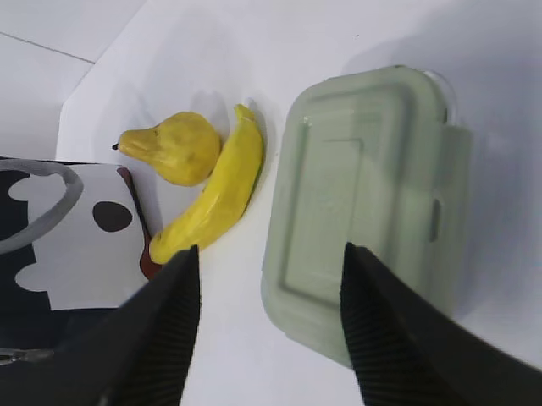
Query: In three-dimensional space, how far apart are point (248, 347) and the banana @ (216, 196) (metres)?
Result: Measured point to point, point (248, 347) and the banana @ (216, 196) are 0.126m apart.
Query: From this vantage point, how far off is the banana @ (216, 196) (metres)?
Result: In this image, the depth of the banana @ (216, 196) is roughly 0.345m.
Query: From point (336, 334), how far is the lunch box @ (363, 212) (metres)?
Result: A string stretched from point (336, 334) to the lunch box @ (363, 212) would measure 0.059m.
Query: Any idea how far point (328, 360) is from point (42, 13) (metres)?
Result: The distance of point (328, 360) from point (42, 13) is about 0.701m.
